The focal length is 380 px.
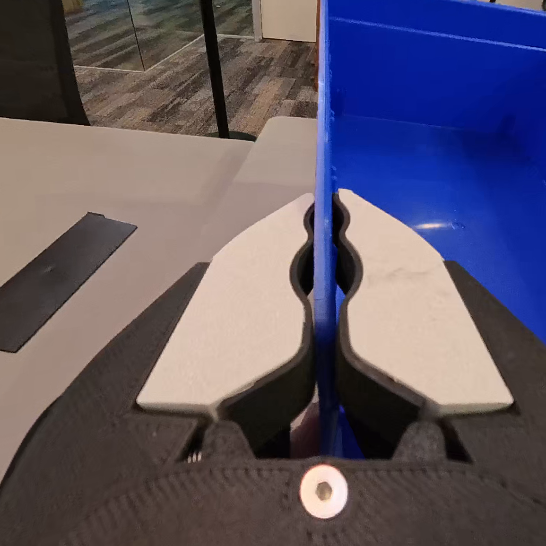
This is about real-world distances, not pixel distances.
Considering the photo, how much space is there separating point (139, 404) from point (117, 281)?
0.387m

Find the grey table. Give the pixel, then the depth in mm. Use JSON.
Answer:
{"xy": [21, 190], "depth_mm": 560}

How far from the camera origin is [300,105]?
2.450 m

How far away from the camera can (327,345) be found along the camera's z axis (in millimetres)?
97

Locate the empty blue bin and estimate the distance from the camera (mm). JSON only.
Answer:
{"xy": [511, 239], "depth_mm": 234}

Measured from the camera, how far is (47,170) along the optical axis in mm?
595

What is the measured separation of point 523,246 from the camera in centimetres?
23.1

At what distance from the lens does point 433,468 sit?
5.2 cm

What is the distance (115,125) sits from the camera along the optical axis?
225.8 cm

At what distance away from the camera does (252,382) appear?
7.0 centimetres

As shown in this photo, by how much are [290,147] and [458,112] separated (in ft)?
0.909

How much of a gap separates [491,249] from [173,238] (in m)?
0.360

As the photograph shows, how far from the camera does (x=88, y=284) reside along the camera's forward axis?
1.413 ft

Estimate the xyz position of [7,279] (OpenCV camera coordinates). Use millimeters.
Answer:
(-268, -1, 444)

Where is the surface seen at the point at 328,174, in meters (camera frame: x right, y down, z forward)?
(0.020, -0.035, 0.128)

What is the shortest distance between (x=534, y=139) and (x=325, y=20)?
8.10 inches
